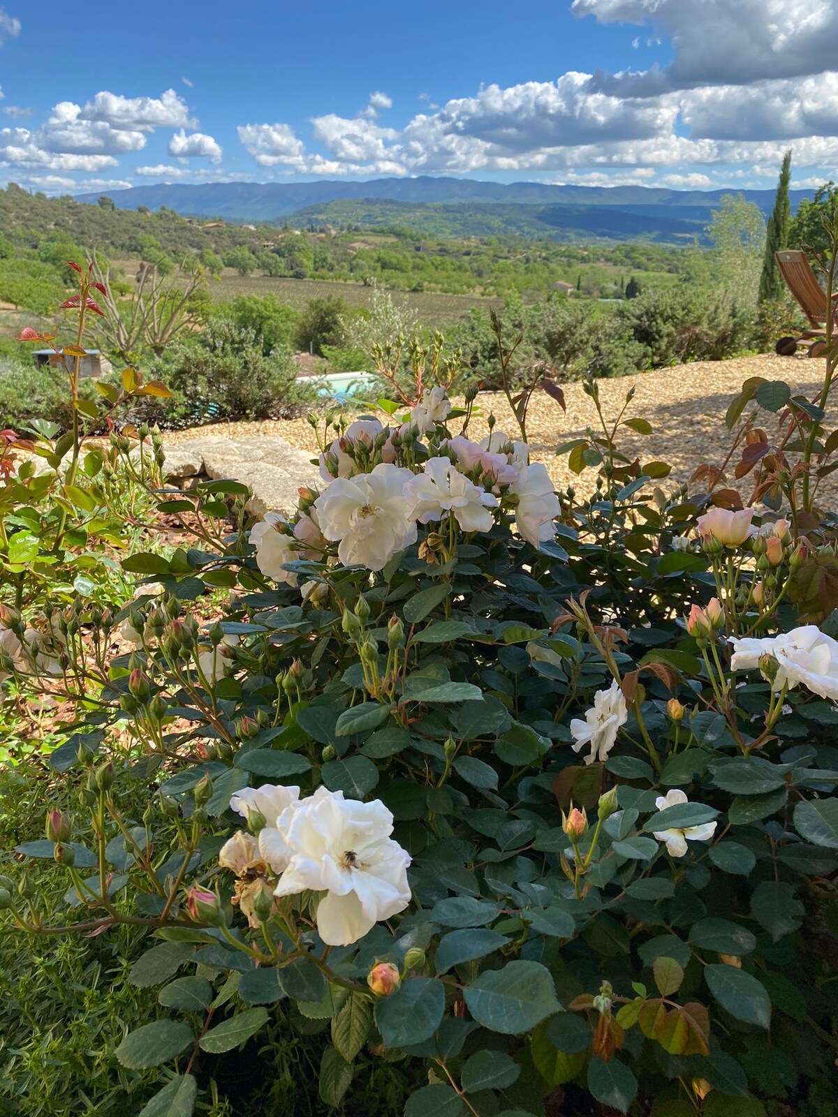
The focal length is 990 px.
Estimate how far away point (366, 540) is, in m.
2.409
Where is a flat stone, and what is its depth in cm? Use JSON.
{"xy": [256, 468], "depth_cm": 475.8}
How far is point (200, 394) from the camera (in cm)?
663.9
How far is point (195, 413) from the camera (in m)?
6.659
